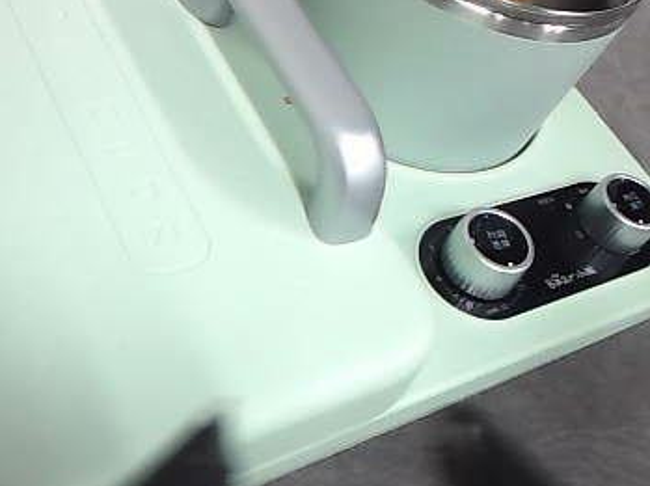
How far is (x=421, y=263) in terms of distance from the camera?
0.34 m

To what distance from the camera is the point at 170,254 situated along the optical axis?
10.53 inches

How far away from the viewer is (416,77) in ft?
1.10

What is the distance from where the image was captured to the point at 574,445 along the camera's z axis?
382mm

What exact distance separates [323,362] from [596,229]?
0.17 meters

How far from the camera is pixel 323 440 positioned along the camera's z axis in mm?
287

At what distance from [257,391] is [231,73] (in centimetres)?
13.1

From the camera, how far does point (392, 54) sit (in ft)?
1.09

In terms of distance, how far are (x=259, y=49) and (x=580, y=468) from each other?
0.755 ft

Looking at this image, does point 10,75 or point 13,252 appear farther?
point 10,75

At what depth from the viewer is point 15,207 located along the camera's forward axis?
0.852ft

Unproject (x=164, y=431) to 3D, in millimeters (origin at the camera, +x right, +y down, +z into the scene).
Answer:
(-44, 52, 235)

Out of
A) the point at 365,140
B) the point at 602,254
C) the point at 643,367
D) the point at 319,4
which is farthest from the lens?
the point at 643,367

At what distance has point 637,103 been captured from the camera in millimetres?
563

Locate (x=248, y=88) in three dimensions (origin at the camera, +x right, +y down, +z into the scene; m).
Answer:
(-0.029, -0.058, 0.317)

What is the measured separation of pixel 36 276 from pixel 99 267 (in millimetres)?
18

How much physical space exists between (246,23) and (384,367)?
13.1 centimetres

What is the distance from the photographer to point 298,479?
0.33 metres

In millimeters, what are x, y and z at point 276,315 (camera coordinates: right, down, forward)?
(-15, 23, 268)

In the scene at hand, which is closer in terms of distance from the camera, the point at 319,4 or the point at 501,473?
the point at 501,473

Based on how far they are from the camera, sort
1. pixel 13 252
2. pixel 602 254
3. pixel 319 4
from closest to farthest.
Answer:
pixel 13 252
pixel 319 4
pixel 602 254

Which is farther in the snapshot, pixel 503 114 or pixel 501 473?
pixel 503 114

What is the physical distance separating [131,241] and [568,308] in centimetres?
18.7
